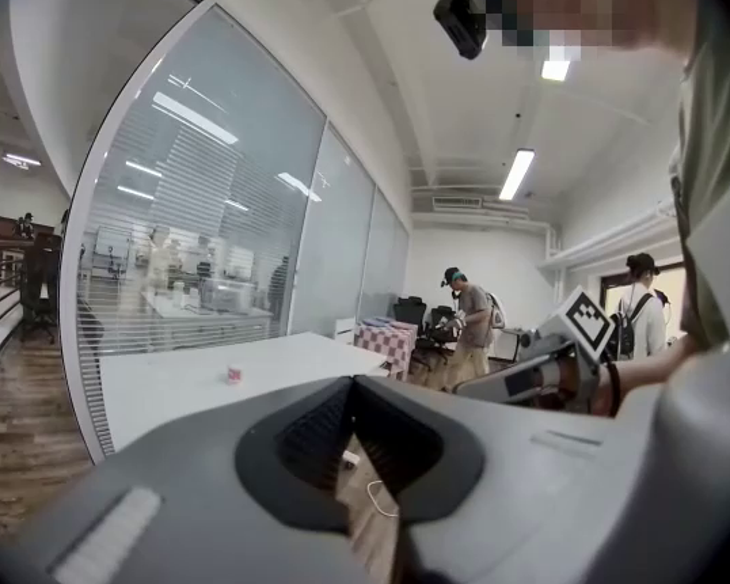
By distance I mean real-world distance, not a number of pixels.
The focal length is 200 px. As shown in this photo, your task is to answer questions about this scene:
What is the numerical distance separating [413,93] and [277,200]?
6.550ft

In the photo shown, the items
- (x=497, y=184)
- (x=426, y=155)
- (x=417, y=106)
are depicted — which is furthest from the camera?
(x=497, y=184)

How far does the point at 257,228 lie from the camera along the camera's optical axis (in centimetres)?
89.6

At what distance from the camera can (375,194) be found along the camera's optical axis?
212.1 centimetres

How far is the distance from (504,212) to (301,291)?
3.665 meters

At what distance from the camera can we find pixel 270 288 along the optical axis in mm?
1050

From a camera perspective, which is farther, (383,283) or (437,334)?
(437,334)

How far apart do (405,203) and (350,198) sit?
189.2cm

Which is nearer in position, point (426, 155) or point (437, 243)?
point (426, 155)

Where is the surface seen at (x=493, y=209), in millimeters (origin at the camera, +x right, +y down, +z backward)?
(2285, -1403, -3176)

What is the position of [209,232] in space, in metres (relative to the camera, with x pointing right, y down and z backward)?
(-0.637, -0.239, -0.684)

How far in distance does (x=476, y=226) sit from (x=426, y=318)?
6.783 feet

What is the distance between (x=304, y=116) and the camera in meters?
0.974

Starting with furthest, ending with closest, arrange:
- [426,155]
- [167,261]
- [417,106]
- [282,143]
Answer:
[426,155] > [417,106] > [282,143] > [167,261]

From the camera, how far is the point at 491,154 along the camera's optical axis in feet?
7.715

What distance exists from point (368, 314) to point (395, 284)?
112.9 centimetres

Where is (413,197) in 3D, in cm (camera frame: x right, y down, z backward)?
(96.4, -182.3, -372.6)

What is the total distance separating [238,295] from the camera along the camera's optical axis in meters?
0.869

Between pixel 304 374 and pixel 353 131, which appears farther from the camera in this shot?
pixel 353 131

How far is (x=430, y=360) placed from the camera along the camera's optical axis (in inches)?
129.23

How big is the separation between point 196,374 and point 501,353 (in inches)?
165.13

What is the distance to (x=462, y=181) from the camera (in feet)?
10.569

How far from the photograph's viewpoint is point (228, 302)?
825 mm
